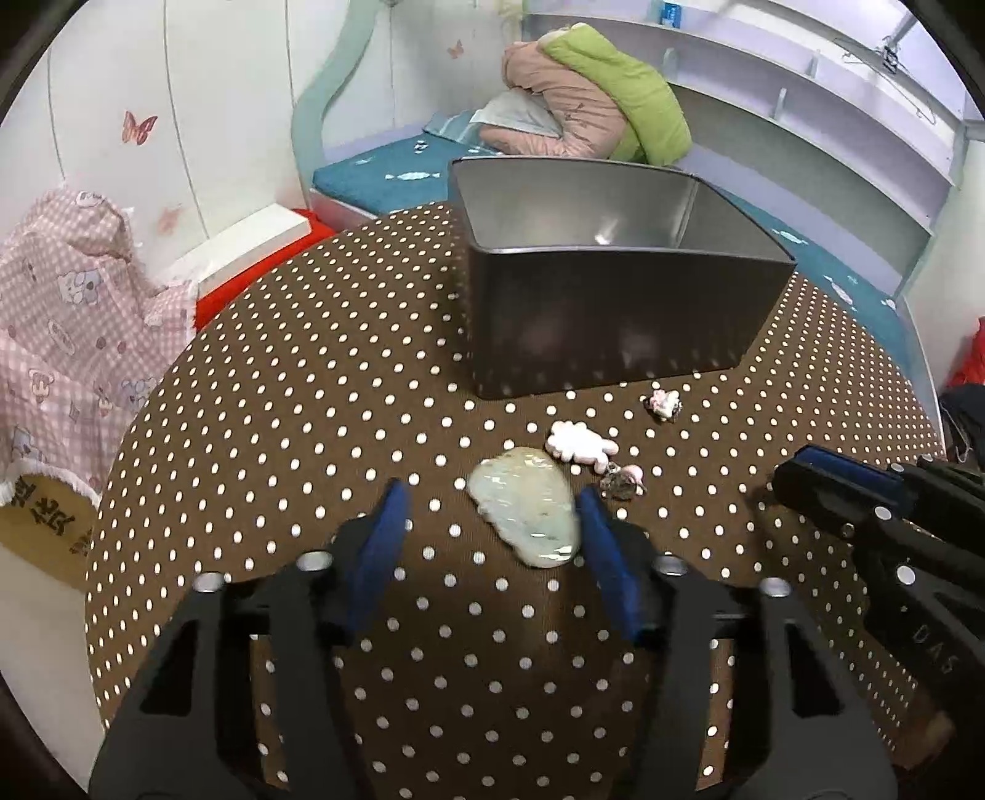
<question>What width must the gripper clear to close on the jade pendant?</question>
<answer>30mm</answer>
<question>Please report the distance between the lens and the tin.</question>
<answer>127mm</answer>
<question>If I'm looking through this camera, how far away is the jade pendant?</question>
<answer>119mm</answer>
